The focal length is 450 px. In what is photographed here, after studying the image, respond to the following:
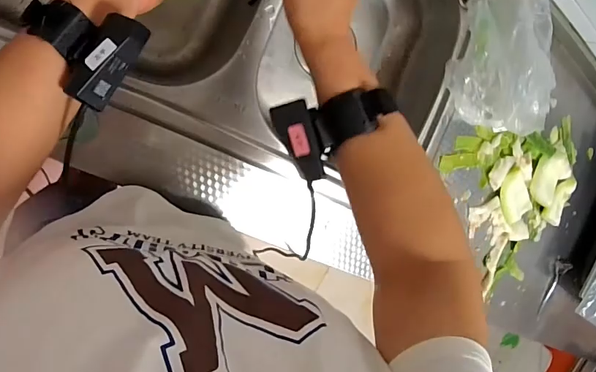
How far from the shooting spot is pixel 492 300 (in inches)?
30.24

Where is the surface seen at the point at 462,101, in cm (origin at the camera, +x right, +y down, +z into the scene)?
(23.8, -11.6, 59.8)

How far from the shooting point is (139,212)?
1.386 feet

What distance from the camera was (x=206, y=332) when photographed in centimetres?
23.9

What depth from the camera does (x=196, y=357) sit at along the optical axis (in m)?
0.22

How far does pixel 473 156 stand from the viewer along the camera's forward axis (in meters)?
0.67

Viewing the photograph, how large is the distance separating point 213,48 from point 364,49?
248 mm

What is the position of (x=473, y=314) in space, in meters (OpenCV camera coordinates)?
(0.137, 0.092, 0.311)

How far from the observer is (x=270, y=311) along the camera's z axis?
0.28 m

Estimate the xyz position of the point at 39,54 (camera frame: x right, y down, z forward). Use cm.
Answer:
(-17.8, -9.7, 27.0)

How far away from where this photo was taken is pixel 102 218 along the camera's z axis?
0.40 m

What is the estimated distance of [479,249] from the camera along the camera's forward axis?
0.72 m

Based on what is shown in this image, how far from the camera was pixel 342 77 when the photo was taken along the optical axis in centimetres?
35.1
